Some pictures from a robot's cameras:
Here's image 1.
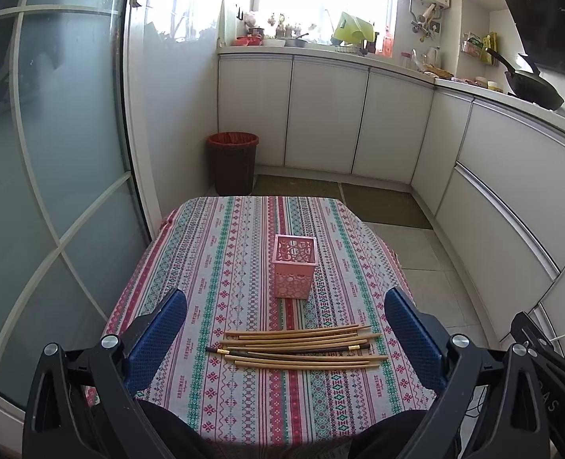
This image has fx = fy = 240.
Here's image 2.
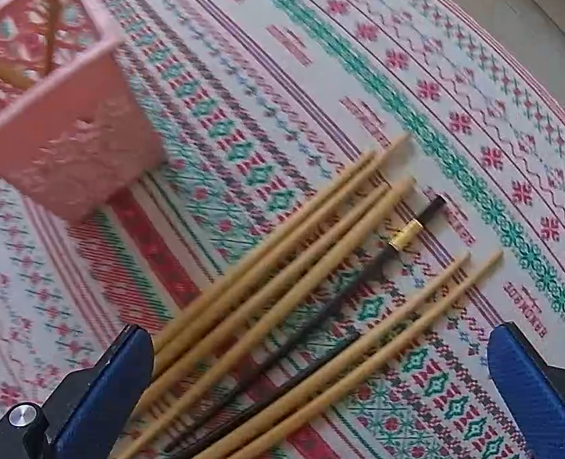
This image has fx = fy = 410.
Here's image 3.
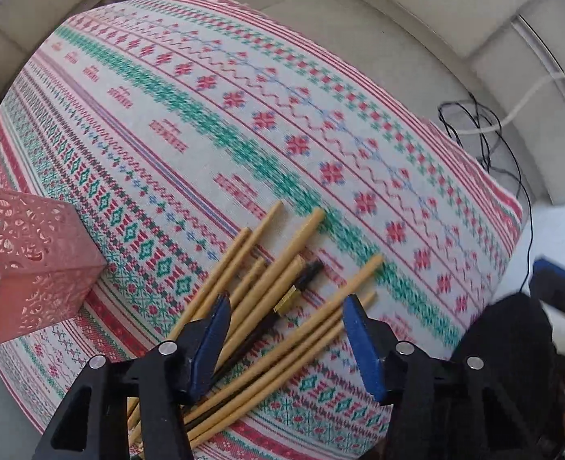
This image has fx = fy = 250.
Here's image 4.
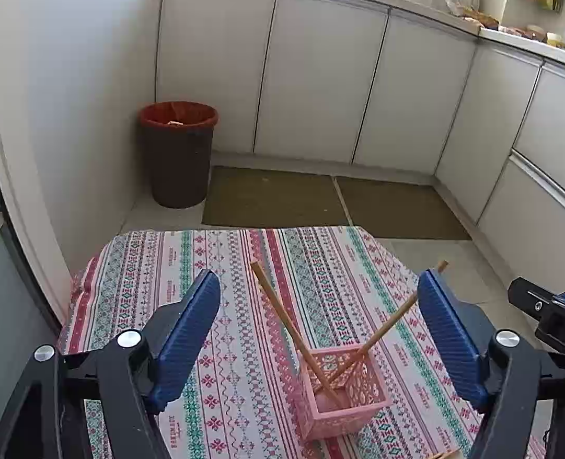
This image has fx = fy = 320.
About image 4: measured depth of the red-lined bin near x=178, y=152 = 92.3 centimeters.
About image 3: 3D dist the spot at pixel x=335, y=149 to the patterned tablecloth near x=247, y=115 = 6.8 centimeters.
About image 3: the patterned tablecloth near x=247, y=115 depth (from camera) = 16.9 centimeters.
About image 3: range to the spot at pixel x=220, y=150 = 16.7 centimeters.
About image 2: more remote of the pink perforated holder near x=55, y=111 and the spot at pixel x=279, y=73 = The spot at pixel x=279, y=73.
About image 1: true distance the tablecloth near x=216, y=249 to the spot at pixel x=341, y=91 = 106.0 centimeters.
